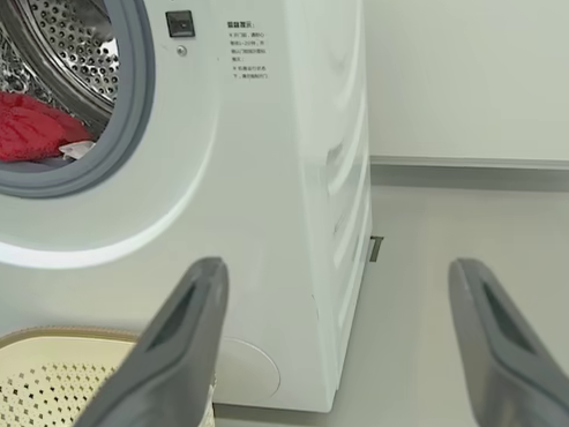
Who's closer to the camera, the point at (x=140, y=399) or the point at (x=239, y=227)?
the point at (x=140, y=399)
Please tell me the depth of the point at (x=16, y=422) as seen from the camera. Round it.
0.62 meters
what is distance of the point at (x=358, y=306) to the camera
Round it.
0.82 meters
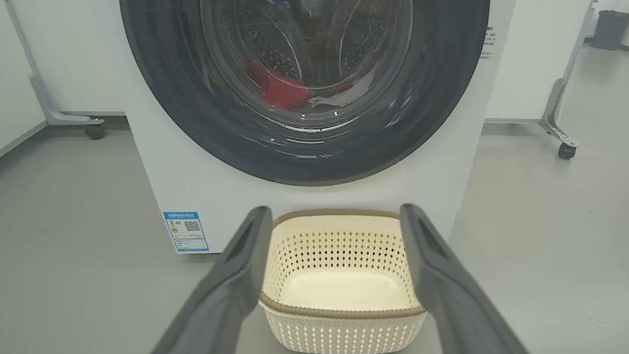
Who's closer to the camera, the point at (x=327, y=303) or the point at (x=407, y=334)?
the point at (x=407, y=334)
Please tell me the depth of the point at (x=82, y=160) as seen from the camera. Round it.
0.98 meters
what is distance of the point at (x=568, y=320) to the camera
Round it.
0.54 meters
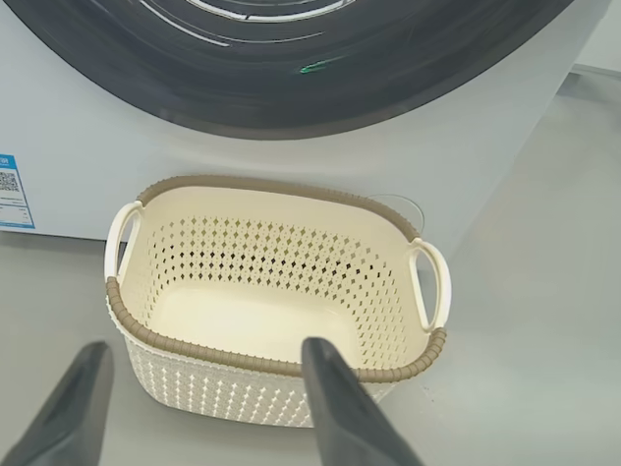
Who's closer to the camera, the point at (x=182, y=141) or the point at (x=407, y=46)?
the point at (x=407, y=46)
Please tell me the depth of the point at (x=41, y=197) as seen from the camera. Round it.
0.49 meters
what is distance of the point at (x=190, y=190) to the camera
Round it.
0.47 meters
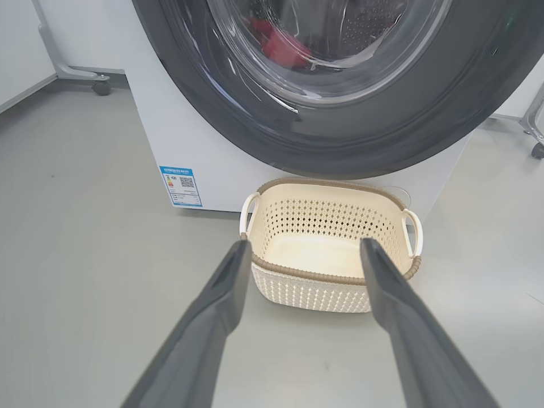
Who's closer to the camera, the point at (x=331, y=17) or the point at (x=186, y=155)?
the point at (x=331, y=17)
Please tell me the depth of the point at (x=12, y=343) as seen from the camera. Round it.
0.41 meters
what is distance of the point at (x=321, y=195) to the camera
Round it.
0.54 meters
